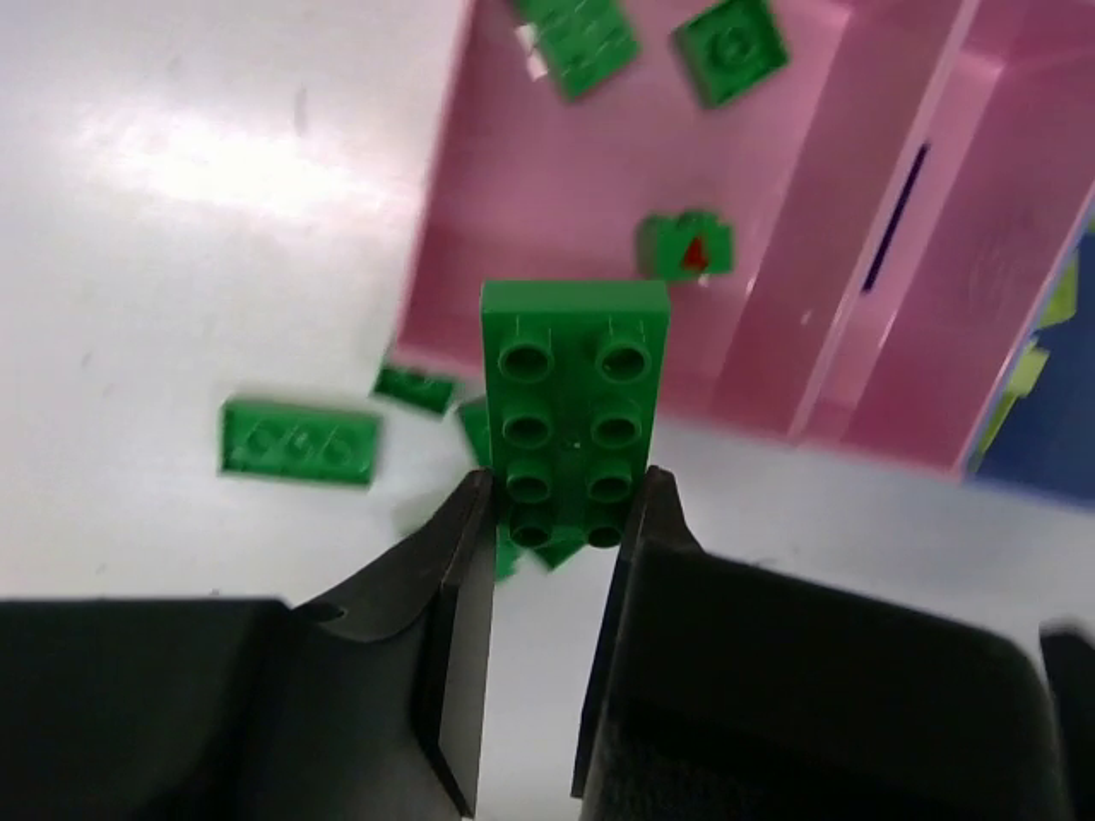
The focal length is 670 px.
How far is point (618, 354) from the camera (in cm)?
11.5
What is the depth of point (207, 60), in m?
0.24
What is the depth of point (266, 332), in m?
0.28
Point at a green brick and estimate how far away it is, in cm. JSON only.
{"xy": [574, 411], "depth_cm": 12.5}
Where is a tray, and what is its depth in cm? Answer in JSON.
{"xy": [565, 223], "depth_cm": 27.5}
